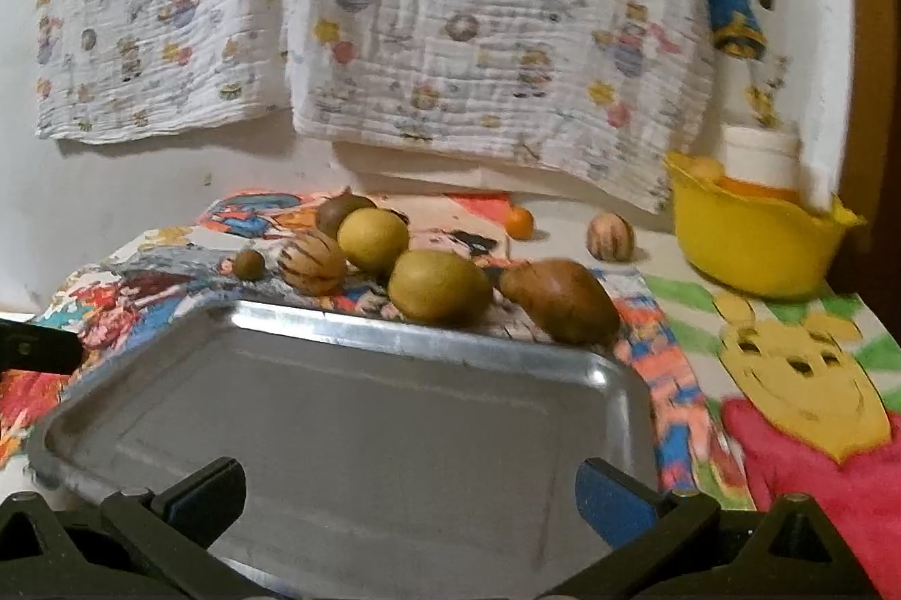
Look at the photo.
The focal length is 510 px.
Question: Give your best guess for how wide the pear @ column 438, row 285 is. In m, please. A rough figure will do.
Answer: 0.07 m

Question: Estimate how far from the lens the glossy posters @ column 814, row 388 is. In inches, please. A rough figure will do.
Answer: 11 in

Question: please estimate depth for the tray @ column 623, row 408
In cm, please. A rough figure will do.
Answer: 25 cm

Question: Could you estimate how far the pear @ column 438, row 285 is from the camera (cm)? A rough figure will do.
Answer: 33 cm

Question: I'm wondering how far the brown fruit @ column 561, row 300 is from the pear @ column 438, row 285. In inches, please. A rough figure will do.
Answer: 3 in

